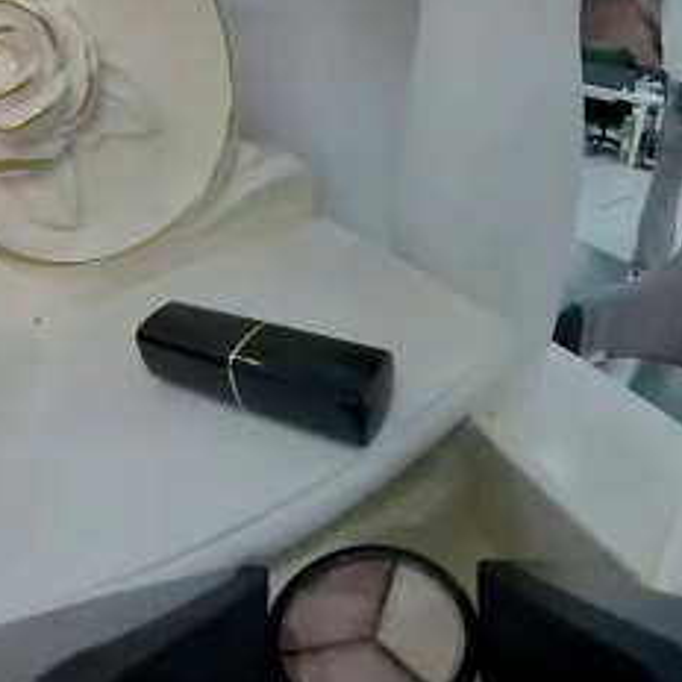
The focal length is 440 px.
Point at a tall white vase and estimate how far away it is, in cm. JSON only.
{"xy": [498, 98], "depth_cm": 15.0}
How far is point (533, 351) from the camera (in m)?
0.23
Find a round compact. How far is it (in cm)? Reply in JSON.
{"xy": [374, 642], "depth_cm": 8.5}
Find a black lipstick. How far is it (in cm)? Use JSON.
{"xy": [266, 368], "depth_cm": 10.8}
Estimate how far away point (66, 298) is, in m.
0.16
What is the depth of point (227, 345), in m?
0.11
